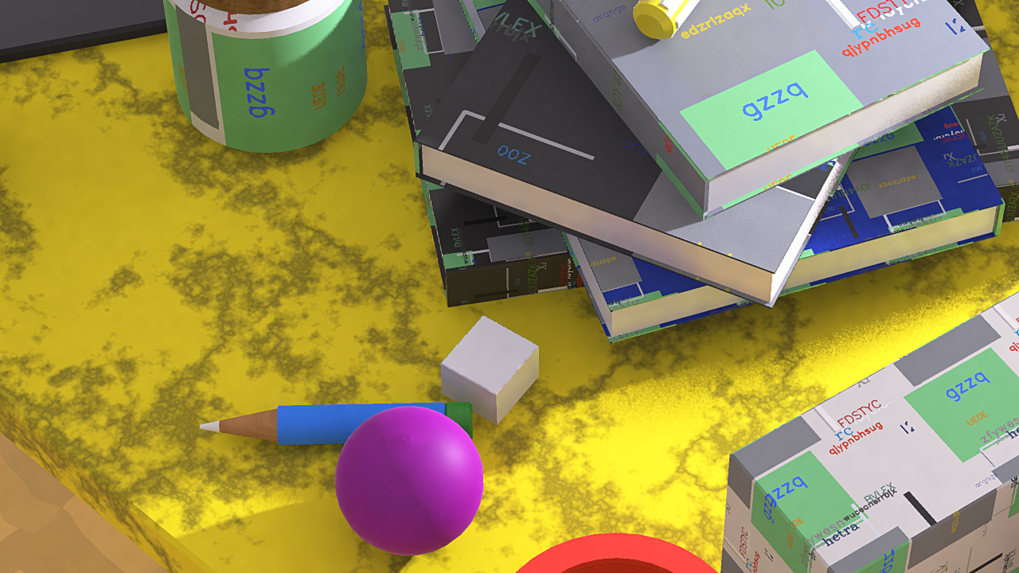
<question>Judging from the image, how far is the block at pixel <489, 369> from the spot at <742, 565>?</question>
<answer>0.24 m</answer>
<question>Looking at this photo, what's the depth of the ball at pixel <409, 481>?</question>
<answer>1.16 m</answer>
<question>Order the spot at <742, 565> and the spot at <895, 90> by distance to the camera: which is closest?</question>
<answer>the spot at <742, 565></answer>
